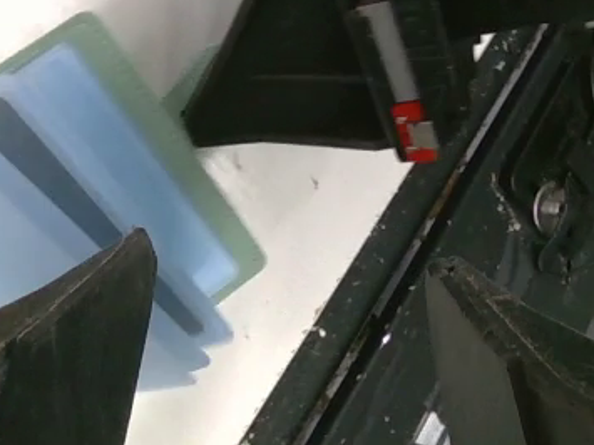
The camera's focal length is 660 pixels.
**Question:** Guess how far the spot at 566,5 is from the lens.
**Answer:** 14.8 centimetres

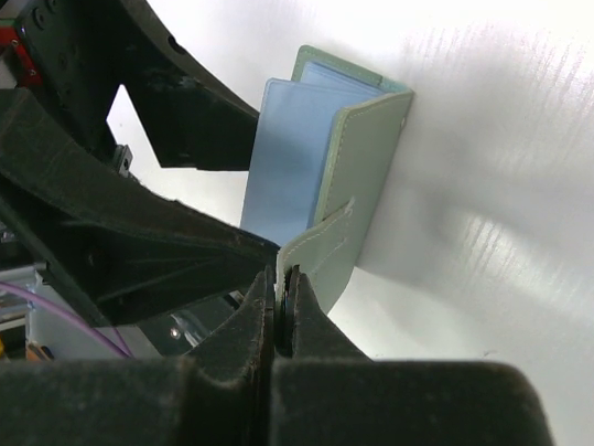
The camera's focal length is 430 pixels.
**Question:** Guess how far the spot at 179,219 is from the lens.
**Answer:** 14.5 centimetres

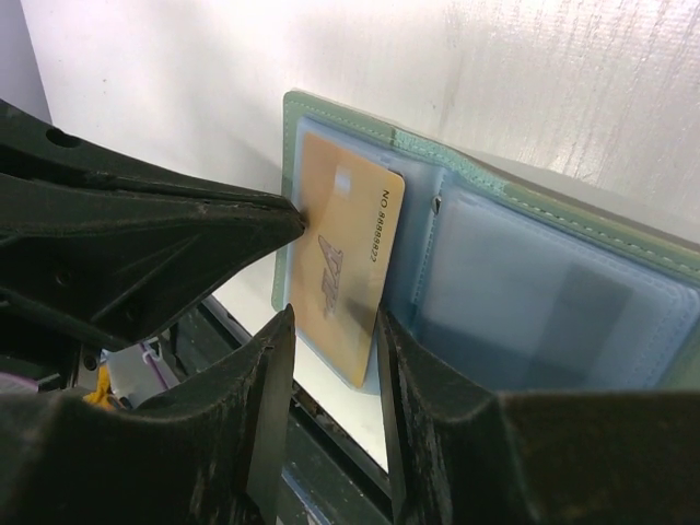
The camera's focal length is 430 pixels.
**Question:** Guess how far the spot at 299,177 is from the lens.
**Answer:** 16.7 centimetres

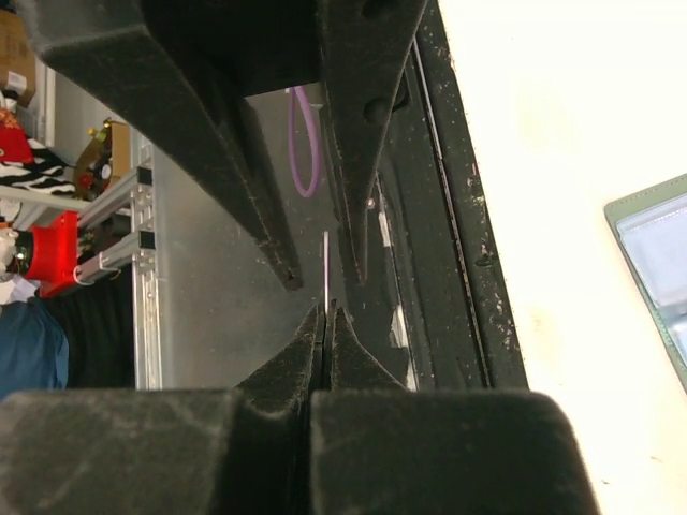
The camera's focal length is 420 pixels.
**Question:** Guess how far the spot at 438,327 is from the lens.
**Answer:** 37.2 centimetres

